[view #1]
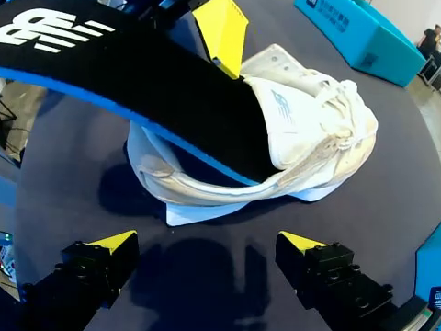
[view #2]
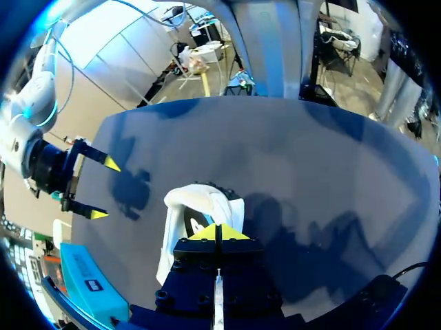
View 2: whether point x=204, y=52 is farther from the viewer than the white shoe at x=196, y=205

yep

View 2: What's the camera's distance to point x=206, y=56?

The range from the camera to point x=206, y=56 is 163.0 cm.

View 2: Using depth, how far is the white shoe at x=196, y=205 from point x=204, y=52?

The white shoe at x=196, y=205 and point x=204, y=52 sit about 220.2 cm from each other.

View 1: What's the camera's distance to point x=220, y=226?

From where the picture was taken, point x=220, y=226 is about 18.4 cm away.

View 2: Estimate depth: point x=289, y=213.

In camera coordinates, point x=289, y=213 has a depth of 20.3 cm.

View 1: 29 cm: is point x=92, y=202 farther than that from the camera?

nope

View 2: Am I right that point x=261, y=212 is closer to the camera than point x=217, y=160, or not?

yep

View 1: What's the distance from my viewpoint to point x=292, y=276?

The distance between the lens and point x=292, y=276 is 9.9 cm.

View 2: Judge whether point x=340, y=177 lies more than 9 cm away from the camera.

yep

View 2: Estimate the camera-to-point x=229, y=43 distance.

Point x=229, y=43 is at a depth of 194.4 cm.

